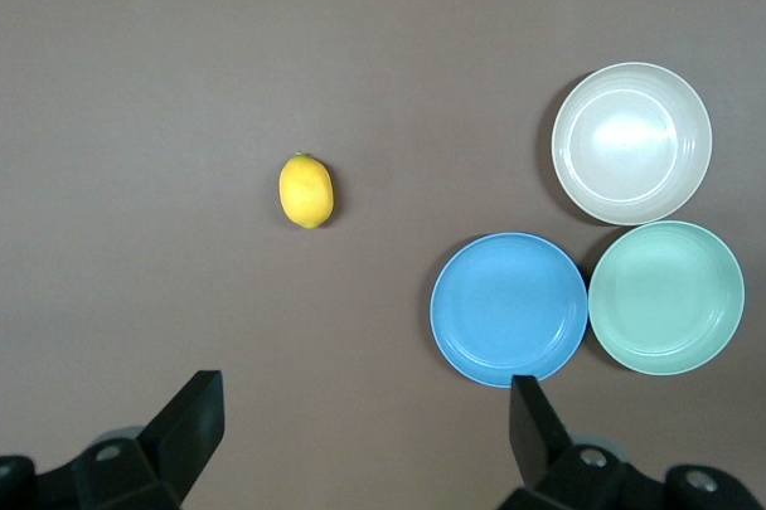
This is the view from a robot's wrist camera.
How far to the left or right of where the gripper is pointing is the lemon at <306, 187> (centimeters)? 9.6 left
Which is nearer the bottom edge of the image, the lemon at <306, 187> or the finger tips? the finger tips
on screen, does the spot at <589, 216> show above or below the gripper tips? above
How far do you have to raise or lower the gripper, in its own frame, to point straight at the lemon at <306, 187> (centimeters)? 5.9 up
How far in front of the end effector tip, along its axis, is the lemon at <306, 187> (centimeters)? 40.6
